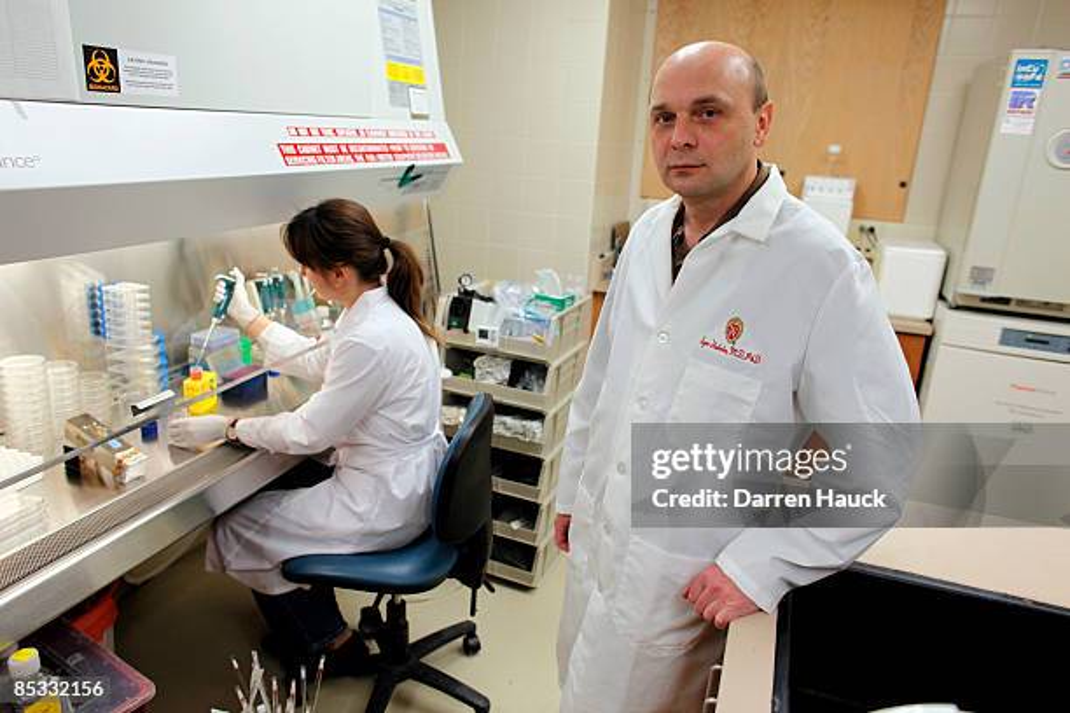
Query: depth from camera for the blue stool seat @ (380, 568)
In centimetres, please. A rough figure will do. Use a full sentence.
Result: The blue stool seat @ (380, 568) appears at a camera distance of 210 centimetres.
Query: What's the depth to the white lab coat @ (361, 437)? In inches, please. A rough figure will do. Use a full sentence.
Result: The white lab coat @ (361, 437) lies at roughly 88 inches from the camera.
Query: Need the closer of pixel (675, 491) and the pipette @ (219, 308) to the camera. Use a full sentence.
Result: From the camera's viewpoint, the closer of pixel (675, 491) and the pipette @ (219, 308) is pixel (675, 491).
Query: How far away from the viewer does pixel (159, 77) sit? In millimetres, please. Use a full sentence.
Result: Relative to the camera, pixel (159, 77) sits at a depth of 1687 millimetres.
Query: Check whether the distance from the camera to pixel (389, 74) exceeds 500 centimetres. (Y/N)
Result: N
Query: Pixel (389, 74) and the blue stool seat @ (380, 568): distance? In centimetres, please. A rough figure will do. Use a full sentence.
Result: The direct distance between pixel (389, 74) and the blue stool seat @ (380, 568) works out to 127 centimetres.
